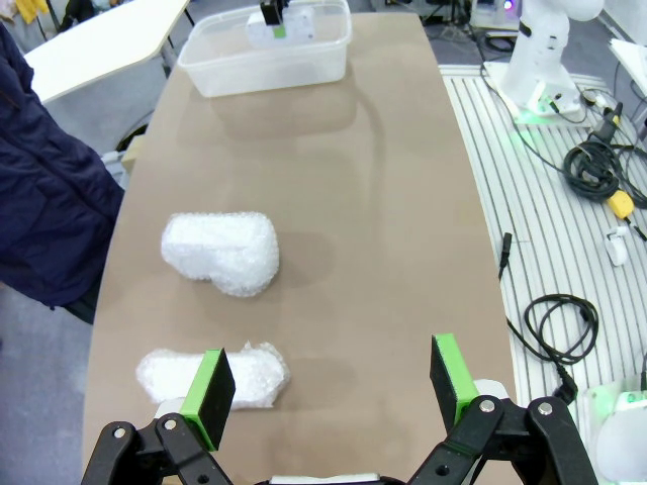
> I'd like the distance from the camera to pixel (488, 189). Measure in inches. Leave out the unit.
26.7
> In terms of depth, which comes first from the camera: pixel (628, 209) or pixel (605, 462)?
pixel (605, 462)
> the depth at pixel (115, 355) in inches? Leave out the unit.
18.1
> What's the depth of pixel (72, 38) in this frame in inches? Leave out the unit.
41.5
> Let me know the depth of pixel (471, 38). Measure in inches. Leave out the unit.
82.1
> What's the range from the camera to pixel (314, 114) in inches? Leave out the unit.
24.6
> Pixel (628, 209) and pixel (115, 355): distance in inches? Leave out the unit.
38.9
